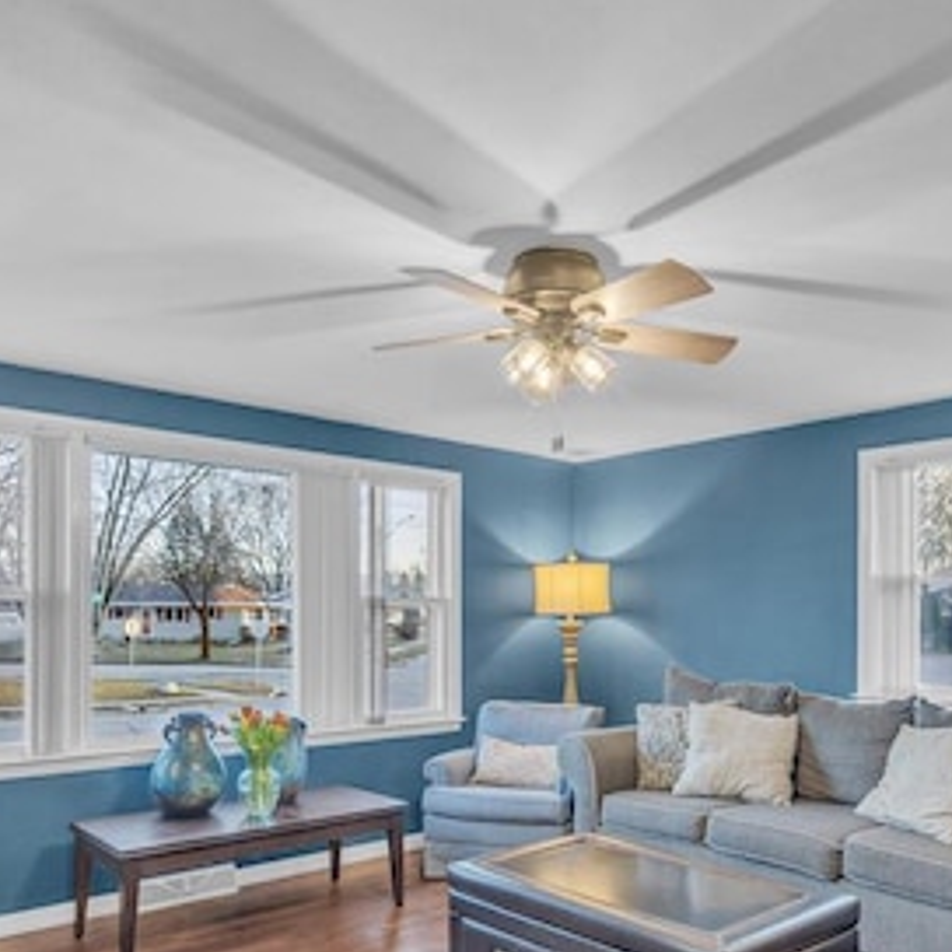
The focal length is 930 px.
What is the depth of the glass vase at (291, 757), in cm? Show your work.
Edge pixels: (294, 716), (292, 804)
True size ≈ 38.7 cm
Apparent size = sqrt((294 - 292)^2 + (804 - 716)^2) = 88 px
Distance = focal length * true size / apparent size = 930 * 38.7 / 88 = 409.0 cm
